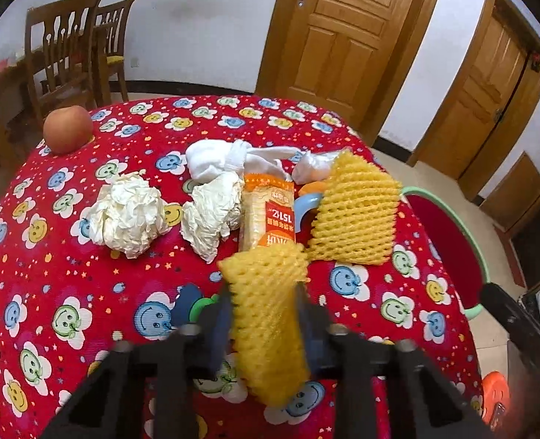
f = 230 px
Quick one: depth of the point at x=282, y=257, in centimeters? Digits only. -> 11.9
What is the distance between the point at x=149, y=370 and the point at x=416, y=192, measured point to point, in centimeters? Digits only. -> 43.0
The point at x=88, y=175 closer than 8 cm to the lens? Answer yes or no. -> No.
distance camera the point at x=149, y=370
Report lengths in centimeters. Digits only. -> 5.7
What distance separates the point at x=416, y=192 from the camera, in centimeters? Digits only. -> 34.4
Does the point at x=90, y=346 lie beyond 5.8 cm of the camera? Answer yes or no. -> Yes.
